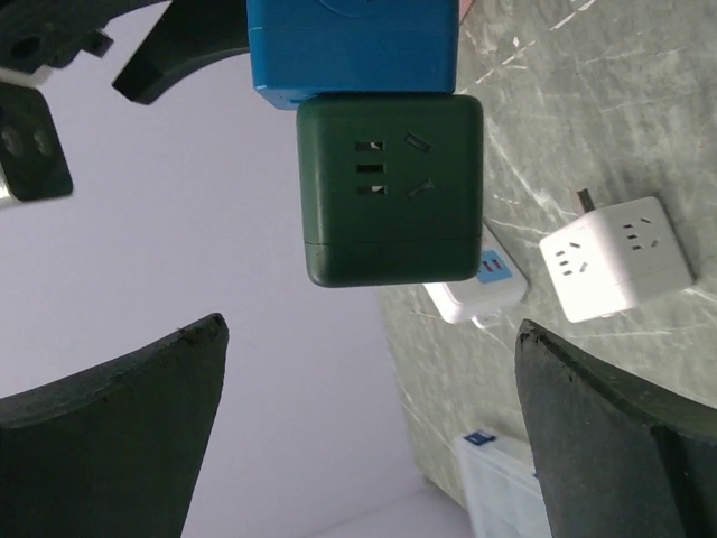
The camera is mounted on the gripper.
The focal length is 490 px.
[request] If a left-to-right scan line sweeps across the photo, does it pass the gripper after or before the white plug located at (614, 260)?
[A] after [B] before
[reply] B
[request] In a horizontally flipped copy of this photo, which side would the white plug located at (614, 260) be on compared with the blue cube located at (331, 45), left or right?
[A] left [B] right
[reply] A
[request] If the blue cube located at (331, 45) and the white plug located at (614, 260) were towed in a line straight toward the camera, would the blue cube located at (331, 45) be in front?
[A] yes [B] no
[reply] A
